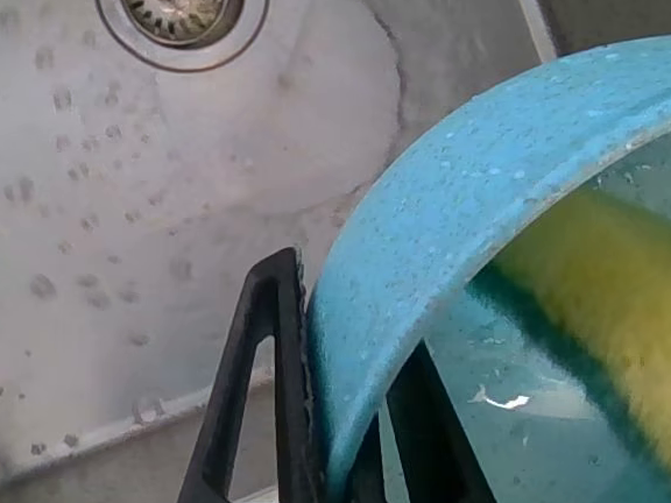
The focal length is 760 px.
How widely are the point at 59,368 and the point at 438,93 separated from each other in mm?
328

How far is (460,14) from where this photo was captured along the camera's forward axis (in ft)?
1.905

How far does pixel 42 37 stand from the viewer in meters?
0.501

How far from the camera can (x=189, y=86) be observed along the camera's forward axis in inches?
20.66

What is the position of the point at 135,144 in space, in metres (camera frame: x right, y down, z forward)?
(-0.136, -0.072, 0.507)

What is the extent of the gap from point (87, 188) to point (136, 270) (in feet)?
0.211

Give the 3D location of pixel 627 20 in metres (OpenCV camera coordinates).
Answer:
(0.183, -0.146, 0.522)

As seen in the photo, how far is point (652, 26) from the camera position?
50.9 centimetres

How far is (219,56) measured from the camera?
0.535 m

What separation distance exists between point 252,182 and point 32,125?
0.500ft

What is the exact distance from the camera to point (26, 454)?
1.490ft

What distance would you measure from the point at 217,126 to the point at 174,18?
0.270ft

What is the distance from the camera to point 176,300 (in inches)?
19.50

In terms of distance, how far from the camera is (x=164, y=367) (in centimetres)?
48.5

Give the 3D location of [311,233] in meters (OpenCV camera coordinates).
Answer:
(-0.018, -0.012, 0.527)

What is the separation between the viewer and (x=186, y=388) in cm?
48.6
